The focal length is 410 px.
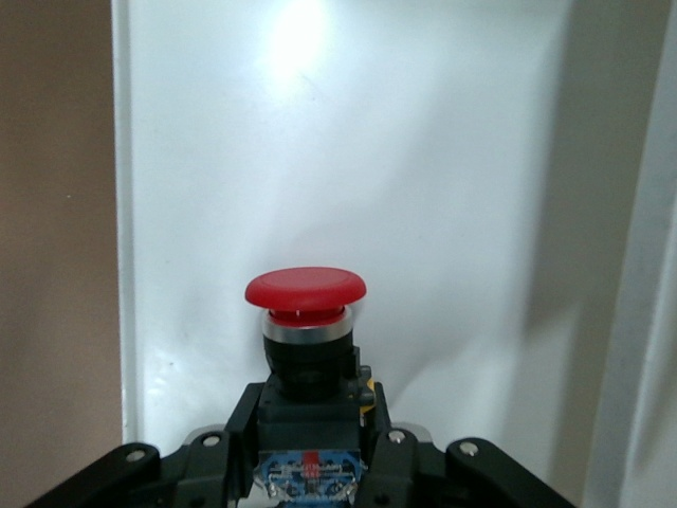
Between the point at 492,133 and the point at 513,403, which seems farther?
the point at 513,403

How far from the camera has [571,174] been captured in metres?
0.189

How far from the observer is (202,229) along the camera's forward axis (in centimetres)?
20.2

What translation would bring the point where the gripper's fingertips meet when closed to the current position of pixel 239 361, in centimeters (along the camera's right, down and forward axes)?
(-4.2, -0.4, 5.1)

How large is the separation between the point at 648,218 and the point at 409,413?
0.140m

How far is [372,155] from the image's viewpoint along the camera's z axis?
0.624ft

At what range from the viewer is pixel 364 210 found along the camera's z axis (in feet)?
0.640

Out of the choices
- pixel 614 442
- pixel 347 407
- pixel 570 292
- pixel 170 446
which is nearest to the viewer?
pixel 347 407

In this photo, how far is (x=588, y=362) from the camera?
0.207m

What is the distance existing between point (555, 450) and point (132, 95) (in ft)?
0.918

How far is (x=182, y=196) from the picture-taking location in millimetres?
200

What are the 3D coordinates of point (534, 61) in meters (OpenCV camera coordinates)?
(0.086, -0.086, 0.181)

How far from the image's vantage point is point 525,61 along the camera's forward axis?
181mm

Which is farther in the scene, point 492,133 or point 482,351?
point 482,351

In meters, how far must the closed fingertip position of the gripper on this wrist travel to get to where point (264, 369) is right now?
0.059

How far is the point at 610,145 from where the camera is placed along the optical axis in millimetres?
187

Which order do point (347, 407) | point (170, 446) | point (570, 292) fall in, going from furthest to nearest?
point (170, 446) > point (570, 292) > point (347, 407)

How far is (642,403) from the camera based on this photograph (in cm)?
16.0

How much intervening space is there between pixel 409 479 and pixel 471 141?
0.147m

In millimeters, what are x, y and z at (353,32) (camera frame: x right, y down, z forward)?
(6, -100, 181)

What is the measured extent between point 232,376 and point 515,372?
14.7cm

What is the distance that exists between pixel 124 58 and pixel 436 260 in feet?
0.576

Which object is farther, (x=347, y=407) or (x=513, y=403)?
(x=513, y=403)

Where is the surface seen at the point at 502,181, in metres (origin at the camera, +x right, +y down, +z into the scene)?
(0.076, -0.035, 0.190)

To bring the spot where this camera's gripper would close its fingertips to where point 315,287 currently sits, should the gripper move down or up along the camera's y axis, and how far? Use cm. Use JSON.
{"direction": "up", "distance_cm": 4.9}

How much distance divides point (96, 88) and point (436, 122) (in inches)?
6.64

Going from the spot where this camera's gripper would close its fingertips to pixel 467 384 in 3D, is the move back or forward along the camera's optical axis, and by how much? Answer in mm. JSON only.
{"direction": "forward", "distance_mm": 47}
